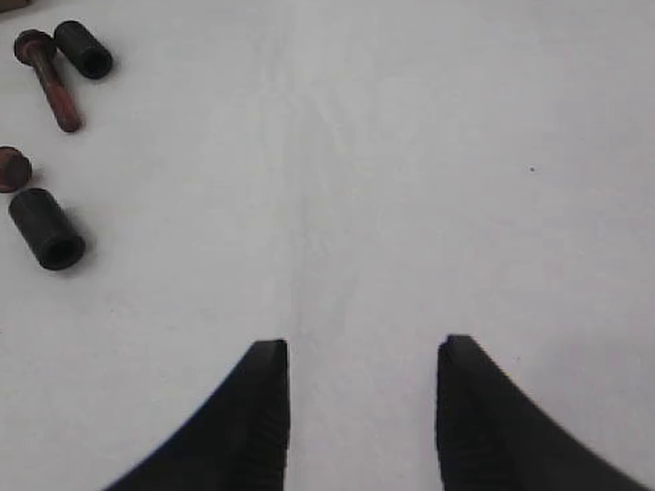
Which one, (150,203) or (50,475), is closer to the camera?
(50,475)

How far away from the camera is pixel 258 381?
0.107m

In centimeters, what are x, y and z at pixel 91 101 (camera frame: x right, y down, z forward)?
(-11.9, -7.3, 33.3)

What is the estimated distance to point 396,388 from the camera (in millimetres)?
236

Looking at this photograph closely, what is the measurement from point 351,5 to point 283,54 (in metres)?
0.048

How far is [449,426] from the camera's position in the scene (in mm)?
96

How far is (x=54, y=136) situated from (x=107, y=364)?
12.9cm

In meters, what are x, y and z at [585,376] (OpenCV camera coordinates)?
(0.090, 0.046, 0.228)

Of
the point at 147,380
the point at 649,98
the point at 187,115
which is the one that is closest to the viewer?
the point at 147,380

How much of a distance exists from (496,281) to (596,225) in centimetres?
4.8

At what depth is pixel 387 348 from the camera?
24.4cm

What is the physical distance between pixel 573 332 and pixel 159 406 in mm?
154

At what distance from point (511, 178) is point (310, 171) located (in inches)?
3.47

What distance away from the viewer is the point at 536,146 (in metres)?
0.281

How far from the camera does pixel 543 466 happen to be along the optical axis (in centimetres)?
8.1

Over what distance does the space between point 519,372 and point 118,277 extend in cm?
16.4

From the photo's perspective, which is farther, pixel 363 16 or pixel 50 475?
pixel 363 16

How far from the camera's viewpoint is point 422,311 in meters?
0.249

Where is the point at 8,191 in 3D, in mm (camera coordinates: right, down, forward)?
(-145, -25, 305)

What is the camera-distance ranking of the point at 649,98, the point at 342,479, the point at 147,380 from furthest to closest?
the point at 649,98, the point at 147,380, the point at 342,479

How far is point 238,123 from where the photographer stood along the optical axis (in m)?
0.312

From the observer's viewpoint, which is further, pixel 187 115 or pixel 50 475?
pixel 187 115

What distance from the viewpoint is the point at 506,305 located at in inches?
9.67
